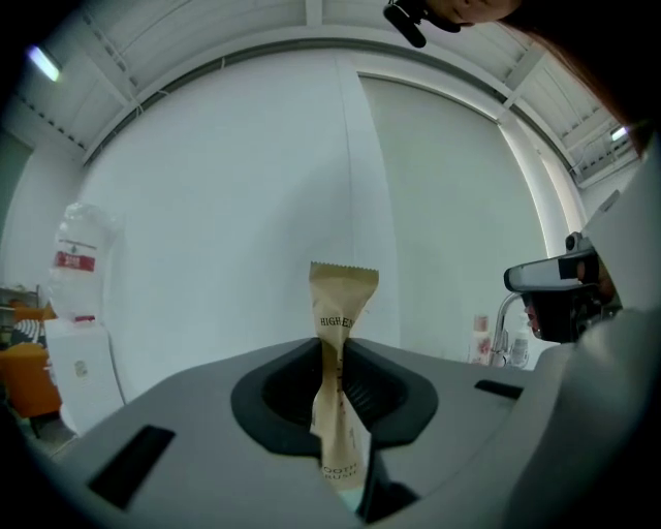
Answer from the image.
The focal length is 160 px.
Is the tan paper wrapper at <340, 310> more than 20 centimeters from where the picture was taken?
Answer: Nope.
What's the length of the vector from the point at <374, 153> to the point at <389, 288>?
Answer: Around 48.9 centimeters.
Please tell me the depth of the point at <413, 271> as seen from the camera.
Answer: Around 48.5 centimeters.
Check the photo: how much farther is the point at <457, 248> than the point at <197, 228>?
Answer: Around 8.7 centimeters.
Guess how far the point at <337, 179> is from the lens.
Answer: Around 44.4 centimeters.
